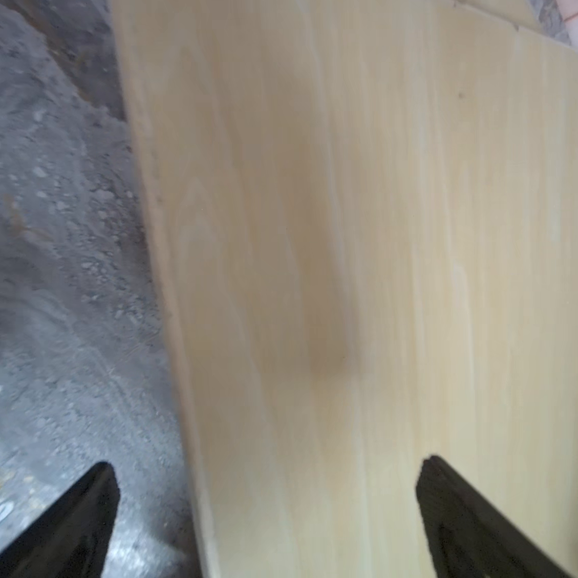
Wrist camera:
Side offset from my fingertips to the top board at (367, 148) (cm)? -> right by 3.4 centimeters
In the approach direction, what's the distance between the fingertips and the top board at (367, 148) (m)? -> 0.061 meters
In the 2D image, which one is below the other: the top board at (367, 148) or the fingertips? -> the fingertips
